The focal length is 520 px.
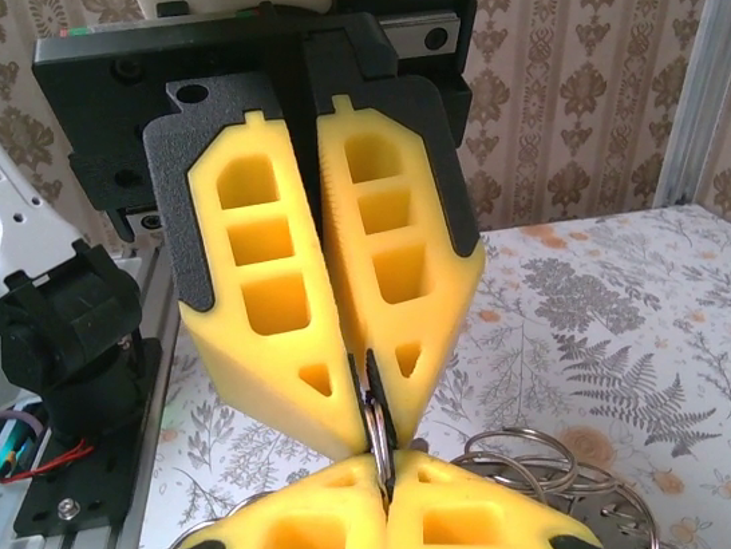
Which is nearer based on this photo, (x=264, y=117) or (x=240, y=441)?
(x=264, y=117)

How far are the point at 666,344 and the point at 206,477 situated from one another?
0.418m

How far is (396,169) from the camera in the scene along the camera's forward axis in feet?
0.343

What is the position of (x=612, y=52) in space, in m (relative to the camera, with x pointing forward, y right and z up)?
(0.686, 0.330, 0.296)

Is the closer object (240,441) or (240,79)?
(240,79)

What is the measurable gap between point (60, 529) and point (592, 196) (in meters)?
0.767

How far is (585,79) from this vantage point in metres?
0.699

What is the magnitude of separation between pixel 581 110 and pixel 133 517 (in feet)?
2.321

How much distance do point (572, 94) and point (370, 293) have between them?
2.353ft

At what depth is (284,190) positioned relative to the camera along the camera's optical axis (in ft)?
0.316

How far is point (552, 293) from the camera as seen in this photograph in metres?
0.561

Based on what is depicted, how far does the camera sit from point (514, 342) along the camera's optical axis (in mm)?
495

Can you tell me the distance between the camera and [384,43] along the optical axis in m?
0.110

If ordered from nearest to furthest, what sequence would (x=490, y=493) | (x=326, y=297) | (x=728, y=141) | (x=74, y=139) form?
(x=490, y=493), (x=326, y=297), (x=74, y=139), (x=728, y=141)

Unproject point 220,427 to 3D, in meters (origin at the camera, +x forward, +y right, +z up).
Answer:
(0.424, -0.117, -0.124)

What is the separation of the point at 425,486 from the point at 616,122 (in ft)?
2.594

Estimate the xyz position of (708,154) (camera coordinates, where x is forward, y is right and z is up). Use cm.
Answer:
(74.9, 50.5, 17.6)

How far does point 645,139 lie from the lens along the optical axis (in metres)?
0.761

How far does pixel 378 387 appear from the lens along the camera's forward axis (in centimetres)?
9.0

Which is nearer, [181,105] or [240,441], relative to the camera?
[181,105]

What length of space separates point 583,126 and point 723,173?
0.702 ft

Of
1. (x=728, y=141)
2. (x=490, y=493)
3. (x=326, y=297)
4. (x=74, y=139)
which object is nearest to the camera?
(x=490, y=493)

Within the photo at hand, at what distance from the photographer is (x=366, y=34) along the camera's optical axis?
0.111 m
